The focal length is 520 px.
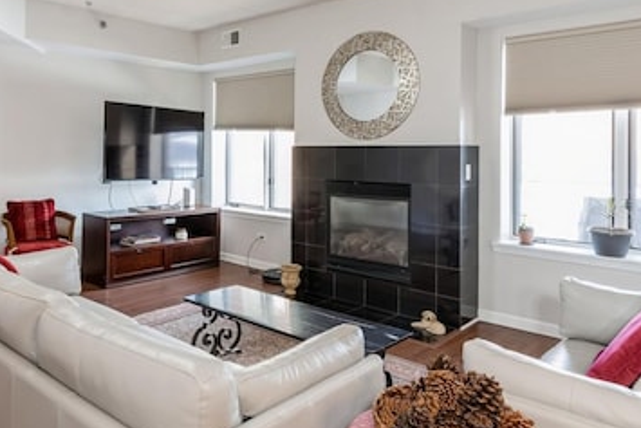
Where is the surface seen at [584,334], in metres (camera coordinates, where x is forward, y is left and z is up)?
(2.99, -1.28, -0.59)

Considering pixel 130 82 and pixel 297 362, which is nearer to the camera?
pixel 297 362

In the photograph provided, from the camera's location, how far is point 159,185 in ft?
19.9

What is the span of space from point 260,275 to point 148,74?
2672mm

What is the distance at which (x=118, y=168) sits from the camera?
519 cm

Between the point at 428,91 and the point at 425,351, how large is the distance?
6.59 ft

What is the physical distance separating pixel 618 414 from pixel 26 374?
1673 mm

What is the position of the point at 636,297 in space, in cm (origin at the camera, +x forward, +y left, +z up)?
(293, -150, -38)

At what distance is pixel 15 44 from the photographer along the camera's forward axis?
14.1 ft

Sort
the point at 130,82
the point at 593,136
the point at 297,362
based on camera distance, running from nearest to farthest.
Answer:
the point at 297,362 → the point at 593,136 → the point at 130,82

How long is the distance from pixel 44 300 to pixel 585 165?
3949mm

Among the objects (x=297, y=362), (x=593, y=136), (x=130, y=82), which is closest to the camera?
(x=297, y=362)

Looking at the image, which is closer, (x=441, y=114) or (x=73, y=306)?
(x=73, y=306)

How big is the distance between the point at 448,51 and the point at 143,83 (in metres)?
3.40

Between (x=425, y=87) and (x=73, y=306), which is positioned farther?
(x=425, y=87)

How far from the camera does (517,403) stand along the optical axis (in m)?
1.70

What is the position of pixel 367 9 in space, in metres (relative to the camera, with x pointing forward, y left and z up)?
(4.59, -0.40, 1.82)

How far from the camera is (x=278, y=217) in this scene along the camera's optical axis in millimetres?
5840

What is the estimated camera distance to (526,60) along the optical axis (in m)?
4.30

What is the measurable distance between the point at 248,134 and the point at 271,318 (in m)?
3.57

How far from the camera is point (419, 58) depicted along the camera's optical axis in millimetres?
4390

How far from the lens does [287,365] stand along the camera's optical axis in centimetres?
160

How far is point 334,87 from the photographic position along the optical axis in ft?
15.9
